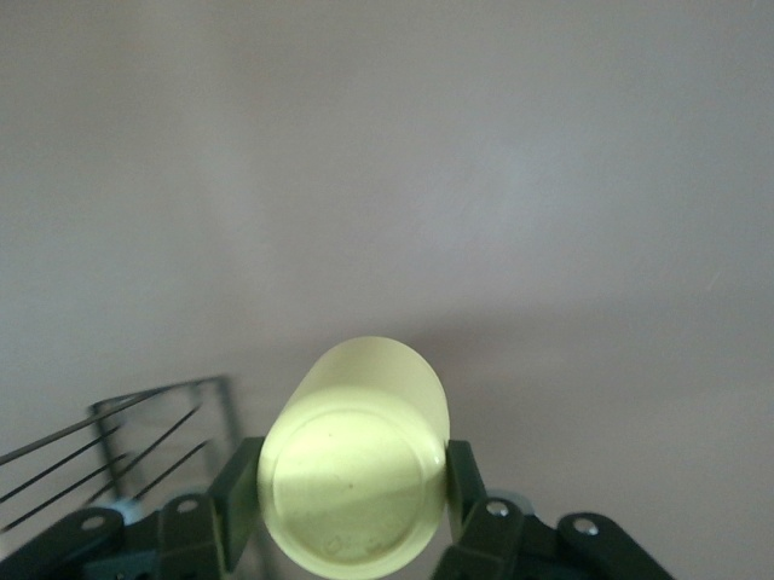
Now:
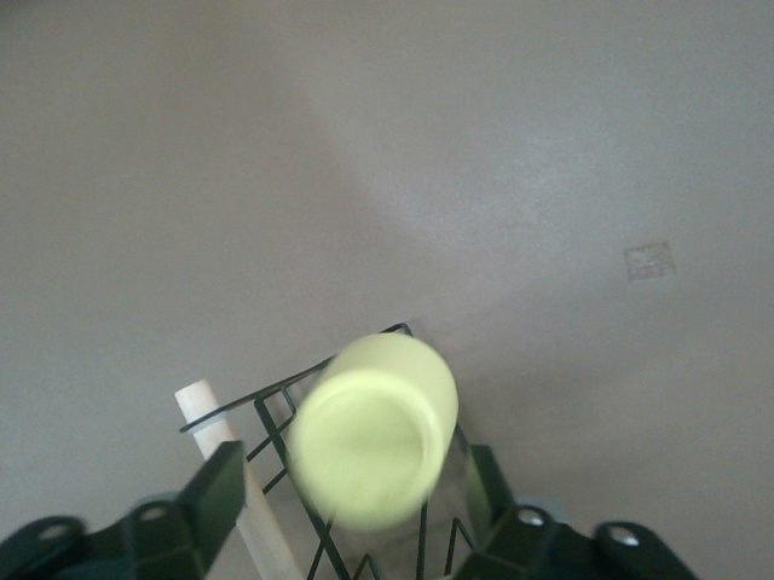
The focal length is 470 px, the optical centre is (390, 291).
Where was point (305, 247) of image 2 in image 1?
[151, 291]
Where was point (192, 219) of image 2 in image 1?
[62, 236]
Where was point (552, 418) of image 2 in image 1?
hidden
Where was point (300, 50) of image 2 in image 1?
[184, 116]
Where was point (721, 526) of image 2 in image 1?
out of view
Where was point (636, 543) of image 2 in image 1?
on the gripper
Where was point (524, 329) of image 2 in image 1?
hidden
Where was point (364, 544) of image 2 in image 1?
hidden
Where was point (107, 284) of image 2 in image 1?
out of view
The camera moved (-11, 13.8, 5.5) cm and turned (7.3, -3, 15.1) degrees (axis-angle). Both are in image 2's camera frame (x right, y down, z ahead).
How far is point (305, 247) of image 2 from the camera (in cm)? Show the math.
Same point in image 1: (151, 291)
Lens distortion: small
Corrected for the turn = (151, 291) rotated by (-7.3, 3, -15.1) degrees = (193, 409)
Disparity in y = 409 - 247 = 162 px
Pixels from centre = 409 - 291 = 118 px
Depth = (focal length * move down - pixels from centre * move ahead) / disparity = (470 * 13.8 - 118 * 5.5) / 162 = (6486 - 649) / 162 = 5837 / 162 = 36.0 cm
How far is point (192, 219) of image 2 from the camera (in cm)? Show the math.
Same point in image 1: (62, 236)
Lens distortion: small
Corrected for the turn = (62, 236) rotated by (-7.3, 3, -15.1) degrees = (101, 378)
Disparity in y = 378 - 219 = 159 px
Pixels from centre = 378 - 291 = 87 px
Depth = (focal length * move down - pixels from centre * move ahead) / disparity = (470 * 13.8 - 87 * 5.5) / 159 = (6486 - 478.5) / 159 = 6007.5 / 159 = 37.8 cm
